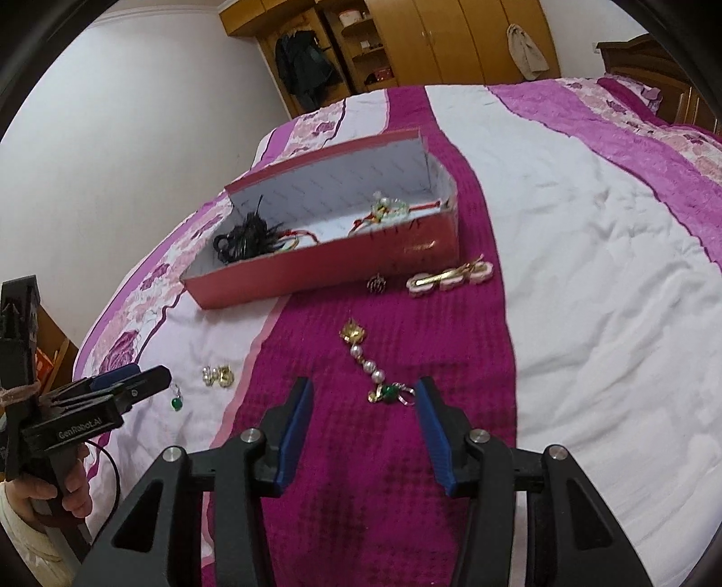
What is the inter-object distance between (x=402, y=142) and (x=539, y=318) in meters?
0.234

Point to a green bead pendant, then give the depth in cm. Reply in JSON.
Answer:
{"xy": [176, 401], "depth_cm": 19.1}

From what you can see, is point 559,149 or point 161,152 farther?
point 161,152

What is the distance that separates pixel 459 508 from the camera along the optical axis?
94mm

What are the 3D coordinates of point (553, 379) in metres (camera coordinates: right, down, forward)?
(0.100, 0.034, 0.115)

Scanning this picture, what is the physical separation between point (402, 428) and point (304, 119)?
4.563 feet

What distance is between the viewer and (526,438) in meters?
0.103

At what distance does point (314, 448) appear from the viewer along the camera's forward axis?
0.136m

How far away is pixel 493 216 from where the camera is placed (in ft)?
0.746

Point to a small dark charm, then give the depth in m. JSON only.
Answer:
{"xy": [377, 284], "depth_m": 0.204}

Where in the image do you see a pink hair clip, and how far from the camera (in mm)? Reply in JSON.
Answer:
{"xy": [448, 278], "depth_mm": 185}

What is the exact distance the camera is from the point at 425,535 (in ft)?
0.292

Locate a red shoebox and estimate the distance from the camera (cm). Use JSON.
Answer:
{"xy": [315, 270], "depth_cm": 21.3}

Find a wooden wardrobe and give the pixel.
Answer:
[451,40]

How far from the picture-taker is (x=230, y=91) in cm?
171.7

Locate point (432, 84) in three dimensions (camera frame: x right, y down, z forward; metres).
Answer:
(0.615, -1.982, 1.728)

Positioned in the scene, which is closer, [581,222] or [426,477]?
[426,477]

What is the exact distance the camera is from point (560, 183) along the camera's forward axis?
234mm

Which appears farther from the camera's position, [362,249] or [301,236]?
[301,236]

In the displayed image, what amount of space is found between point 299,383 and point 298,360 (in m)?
0.072

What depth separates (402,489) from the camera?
109mm
